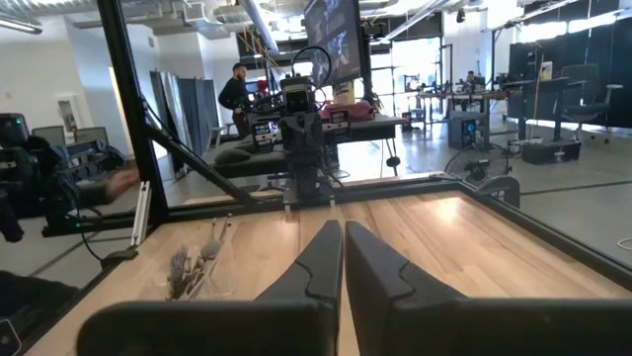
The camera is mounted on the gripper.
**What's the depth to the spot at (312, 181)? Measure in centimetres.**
About 76.1 cm.

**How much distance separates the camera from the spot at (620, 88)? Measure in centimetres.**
About 376.6 cm.

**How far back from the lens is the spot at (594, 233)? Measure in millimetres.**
About 2090 mm.

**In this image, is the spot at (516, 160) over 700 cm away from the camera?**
No.

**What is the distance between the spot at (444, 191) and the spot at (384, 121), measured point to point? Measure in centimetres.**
About 40.9 cm.

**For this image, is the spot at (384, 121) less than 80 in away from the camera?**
Yes.

